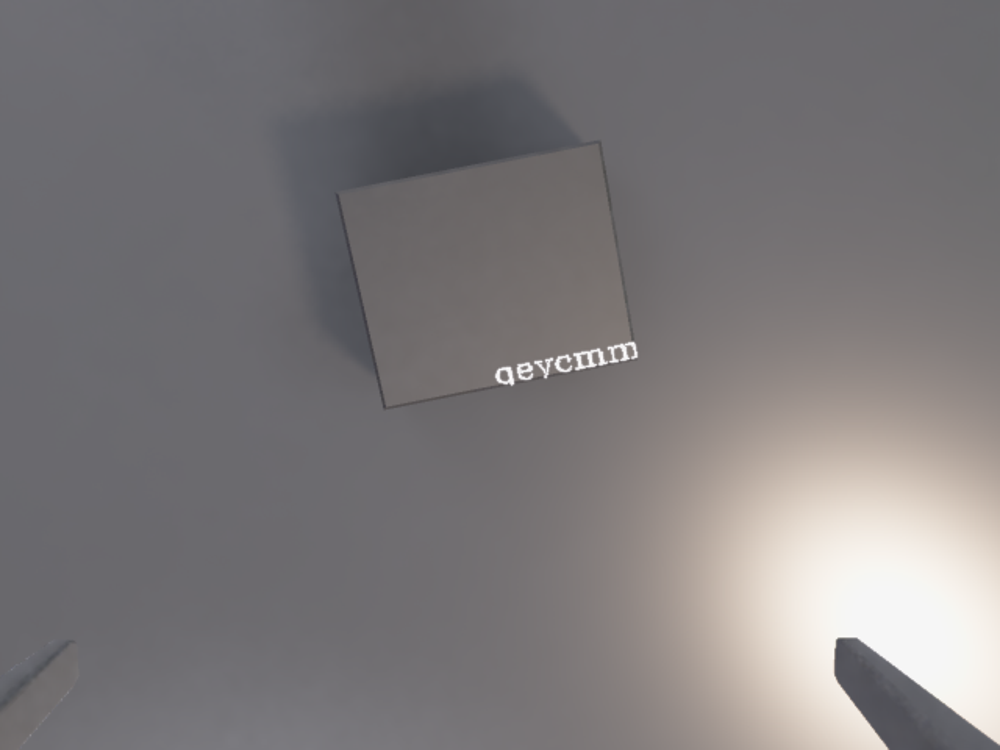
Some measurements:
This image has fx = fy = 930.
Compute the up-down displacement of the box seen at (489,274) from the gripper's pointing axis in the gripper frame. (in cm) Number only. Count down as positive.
-5
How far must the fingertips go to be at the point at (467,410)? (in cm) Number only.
12
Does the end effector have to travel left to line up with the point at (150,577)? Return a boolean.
true
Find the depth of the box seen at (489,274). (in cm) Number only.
21
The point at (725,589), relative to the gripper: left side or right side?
right
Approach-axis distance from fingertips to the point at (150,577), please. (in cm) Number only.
12
